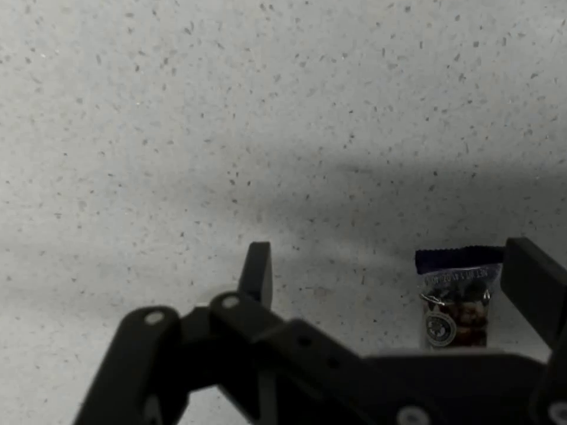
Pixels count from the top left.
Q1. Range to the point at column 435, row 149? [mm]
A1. 205

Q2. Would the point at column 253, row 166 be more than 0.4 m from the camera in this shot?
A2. No

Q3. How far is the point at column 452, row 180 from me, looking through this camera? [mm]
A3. 210

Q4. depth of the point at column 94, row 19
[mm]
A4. 197

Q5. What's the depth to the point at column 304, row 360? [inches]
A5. 3.3

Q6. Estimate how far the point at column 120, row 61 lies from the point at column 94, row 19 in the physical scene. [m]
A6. 0.020

